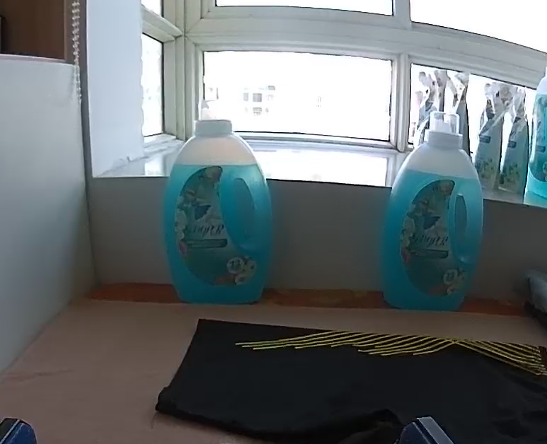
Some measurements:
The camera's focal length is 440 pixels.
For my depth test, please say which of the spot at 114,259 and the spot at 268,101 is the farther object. The spot at 268,101, I'd say.
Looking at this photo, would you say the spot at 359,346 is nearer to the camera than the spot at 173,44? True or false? true
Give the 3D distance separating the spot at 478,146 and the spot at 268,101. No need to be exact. Looks like 31 in.
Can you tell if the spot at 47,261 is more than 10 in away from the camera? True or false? true
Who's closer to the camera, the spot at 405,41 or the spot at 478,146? The spot at 478,146 is the nearer one.
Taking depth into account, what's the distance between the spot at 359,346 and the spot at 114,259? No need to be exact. approx 18 in
